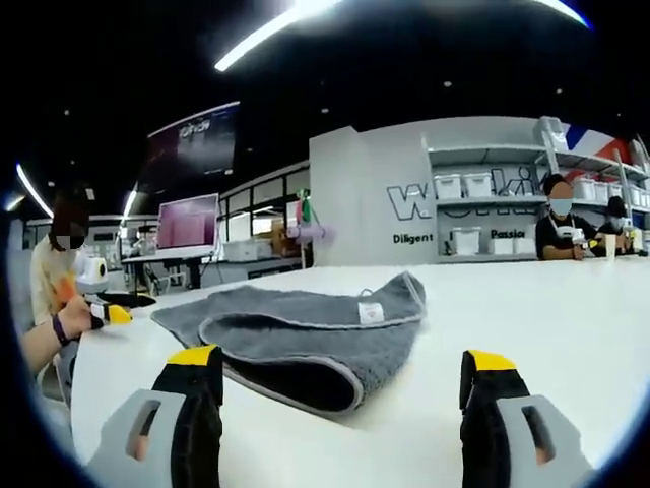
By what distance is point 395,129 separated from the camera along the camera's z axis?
103.83 inches

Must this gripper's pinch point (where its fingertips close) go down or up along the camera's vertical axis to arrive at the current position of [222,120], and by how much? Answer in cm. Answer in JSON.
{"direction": "up", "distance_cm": 62.5}

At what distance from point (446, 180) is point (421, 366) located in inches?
83.49

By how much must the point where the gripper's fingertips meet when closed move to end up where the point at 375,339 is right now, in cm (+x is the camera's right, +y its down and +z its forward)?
(3.0, 3.8, 9.8)

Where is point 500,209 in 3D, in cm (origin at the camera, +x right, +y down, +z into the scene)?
(201.8, -56.4, 208.4)

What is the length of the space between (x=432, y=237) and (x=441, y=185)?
2.688 feet

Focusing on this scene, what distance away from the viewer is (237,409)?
0.124 m

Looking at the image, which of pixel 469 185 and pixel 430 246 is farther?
pixel 430 246

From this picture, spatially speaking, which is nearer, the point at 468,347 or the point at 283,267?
the point at 468,347

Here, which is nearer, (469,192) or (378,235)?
(469,192)

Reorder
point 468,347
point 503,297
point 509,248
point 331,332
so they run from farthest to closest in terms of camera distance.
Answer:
1. point 509,248
2. point 503,297
3. point 331,332
4. point 468,347

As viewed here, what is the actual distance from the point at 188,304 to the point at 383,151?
2986mm

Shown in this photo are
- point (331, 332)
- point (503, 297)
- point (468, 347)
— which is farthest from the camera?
point (503, 297)

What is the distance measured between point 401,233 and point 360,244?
0.573 metres

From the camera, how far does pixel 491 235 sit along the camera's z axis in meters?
2.179

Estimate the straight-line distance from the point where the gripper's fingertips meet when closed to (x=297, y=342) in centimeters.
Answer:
12.2

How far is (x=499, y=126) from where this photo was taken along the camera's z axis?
1928 mm

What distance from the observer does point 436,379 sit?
153 millimetres

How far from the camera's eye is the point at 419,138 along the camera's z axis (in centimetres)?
250.9

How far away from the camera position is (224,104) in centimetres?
67.7

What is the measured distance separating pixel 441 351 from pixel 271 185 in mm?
4639

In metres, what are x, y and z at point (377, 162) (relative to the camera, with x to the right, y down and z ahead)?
(0.551, -1.301, 2.786)

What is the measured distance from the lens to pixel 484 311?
11.39 inches

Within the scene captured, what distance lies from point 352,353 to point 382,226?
273.1 cm

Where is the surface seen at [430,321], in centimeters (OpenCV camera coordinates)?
(13.9, 10.0, 29.3)

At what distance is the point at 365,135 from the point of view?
2824 millimetres

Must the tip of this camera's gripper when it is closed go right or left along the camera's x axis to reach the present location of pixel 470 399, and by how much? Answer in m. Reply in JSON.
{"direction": "right", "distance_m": 0.045}
